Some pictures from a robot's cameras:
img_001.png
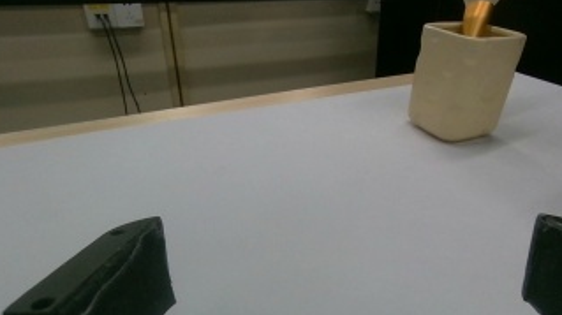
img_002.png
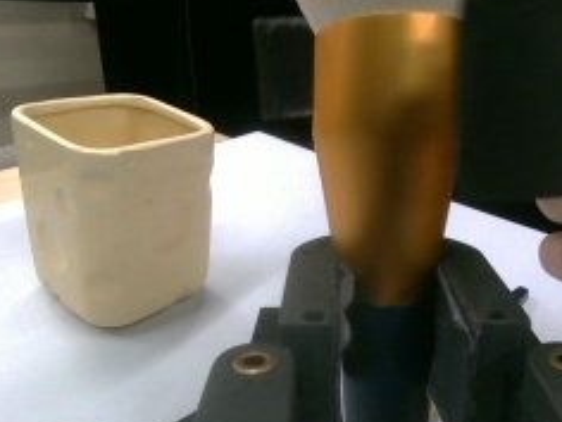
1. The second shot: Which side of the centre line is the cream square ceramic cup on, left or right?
left
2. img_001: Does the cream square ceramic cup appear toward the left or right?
right
